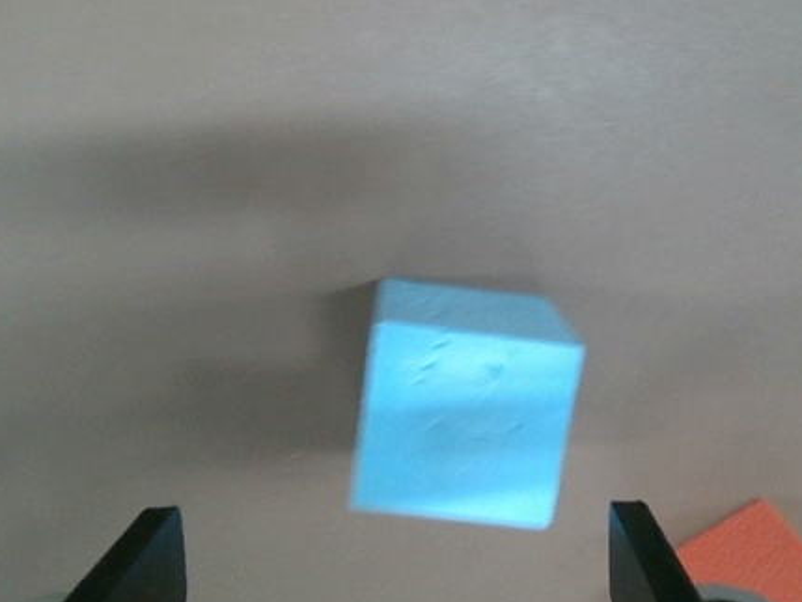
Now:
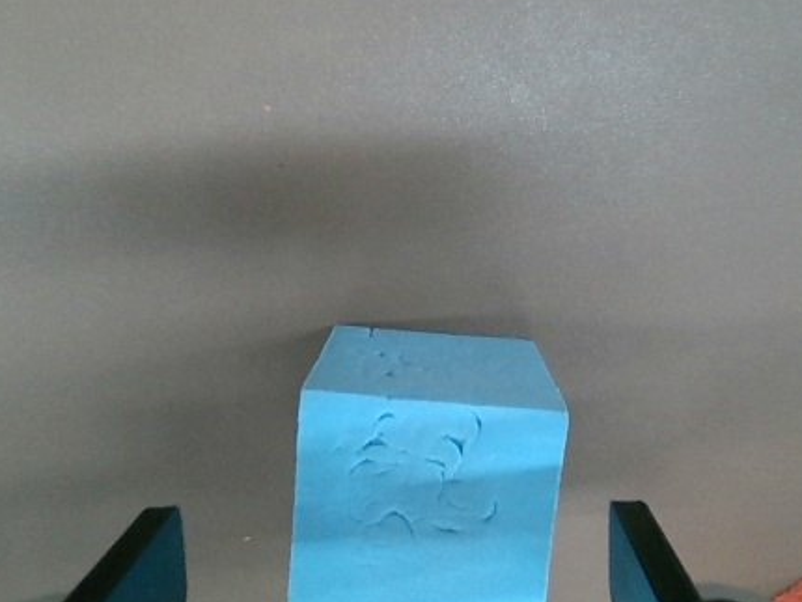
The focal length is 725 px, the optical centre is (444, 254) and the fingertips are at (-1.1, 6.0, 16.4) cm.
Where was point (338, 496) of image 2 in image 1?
[400, 407]
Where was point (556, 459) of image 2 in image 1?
[570, 385]
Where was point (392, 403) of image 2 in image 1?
[446, 335]
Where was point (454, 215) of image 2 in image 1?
[483, 192]
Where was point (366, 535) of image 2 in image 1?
[419, 439]
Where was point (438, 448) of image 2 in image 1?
[479, 373]
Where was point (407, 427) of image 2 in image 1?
[457, 355]
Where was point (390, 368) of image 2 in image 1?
[437, 311]
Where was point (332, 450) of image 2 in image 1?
[397, 370]
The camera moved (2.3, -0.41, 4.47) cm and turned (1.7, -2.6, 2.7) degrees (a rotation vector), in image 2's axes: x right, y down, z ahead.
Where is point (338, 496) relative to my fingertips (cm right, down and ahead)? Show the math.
In image 1: (400, 407)
Lens distortion: small
Corrected for the turn = (400, 407) rotated by (-1.7, 2.6, -2.7) degrees = (441, 431)
Shift in x = 441 - 338 = 103 px
Pixels from centre = 441 - 444 = -3 px
Depth = (focal length * move right - pixels from centre * move ahead) / shift = (725 * 2.3 - (-3) * 4.47) / 103 = (1667.5 - (-13.41)) / 103 = 1680.91 / 103 = 16.3 cm
Right of the camera = (x - centre x) * depth / focal length = (338 - 444) * 16.3 / 725 = -2.4 cm
Down from the camera = (y - centre y) * depth / focal length = (496 - 254) * 16.3 / 725 = 5.4 cm
From the fingertips = (right, down, depth) - fingertips = (-2.4, 5.4, 16.3) - (-1.1, 6.0, 16.4) = (-1.3, -0.6, -0.1) cm
Is that point where the fingertips would close? yes
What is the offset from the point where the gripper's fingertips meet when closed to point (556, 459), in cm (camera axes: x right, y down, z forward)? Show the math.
In image 1: (570, 385)
Lens distortion: small
Corrected for the turn = (570, 385) rotated by (-1.7, 2.6, -2.7) degrees = (612, 402)
Shift in y = 402 - 459 = -57 px
Pixels from centre = 402 - 254 = 148 px
Depth = (focal length * move down - pixels from centre * move ahead) / shift = (725 * (-0.41) - 148 * 4.47) / (-57) = (-297.25 - 661.56) / (-57) = -958.81 / (-57) = 16.8 cm
Right of the camera = (x - centre x) * depth / focal length = (556 - 444) * 16.8 / 725 = 2.6 cm
Down from the camera = (y - centre y) * depth / focal length = (459 - 254) * 16.8 / 725 = 4.8 cm
From the fingertips = (right, down, depth) - fingertips = (2.6, 4.8, 16.8) - (-1.1, 6.0, 16.4) = (3.7, -1.2, 0.4) cm
Is that point where the fingertips would close? maybe
